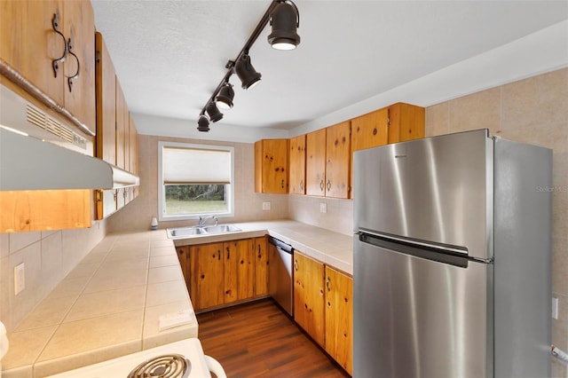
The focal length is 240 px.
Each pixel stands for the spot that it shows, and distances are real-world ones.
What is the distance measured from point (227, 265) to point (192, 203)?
1.08 meters

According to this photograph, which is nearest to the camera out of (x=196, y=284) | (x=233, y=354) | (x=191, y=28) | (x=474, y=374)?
(x=474, y=374)

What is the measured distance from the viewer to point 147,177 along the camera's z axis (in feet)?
9.95

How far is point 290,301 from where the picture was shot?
2.59 metres

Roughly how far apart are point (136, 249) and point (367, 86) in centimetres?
250

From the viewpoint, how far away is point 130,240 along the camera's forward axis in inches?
97.4

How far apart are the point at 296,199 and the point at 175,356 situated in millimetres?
2925

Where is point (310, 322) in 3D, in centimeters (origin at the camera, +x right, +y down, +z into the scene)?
(25, 126, 226)

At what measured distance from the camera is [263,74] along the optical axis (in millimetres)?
1865

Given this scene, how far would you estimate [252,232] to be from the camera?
2.94 m

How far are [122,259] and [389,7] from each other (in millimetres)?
2371

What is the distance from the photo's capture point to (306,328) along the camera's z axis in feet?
7.59

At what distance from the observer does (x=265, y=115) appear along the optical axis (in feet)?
9.79

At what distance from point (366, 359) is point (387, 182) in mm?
1107

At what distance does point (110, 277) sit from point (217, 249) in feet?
4.33

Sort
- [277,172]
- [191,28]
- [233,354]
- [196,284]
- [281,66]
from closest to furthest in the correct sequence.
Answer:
[191,28]
[281,66]
[233,354]
[196,284]
[277,172]

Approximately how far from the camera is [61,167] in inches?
13.3

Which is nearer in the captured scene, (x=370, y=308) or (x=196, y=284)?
(x=370, y=308)

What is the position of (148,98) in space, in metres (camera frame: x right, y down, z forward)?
(-1.35, -0.90, 2.39)

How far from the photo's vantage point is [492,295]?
3.20ft

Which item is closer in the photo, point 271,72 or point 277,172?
point 271,72

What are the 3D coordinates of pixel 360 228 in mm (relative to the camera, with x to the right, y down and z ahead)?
(489, 252, 1527)
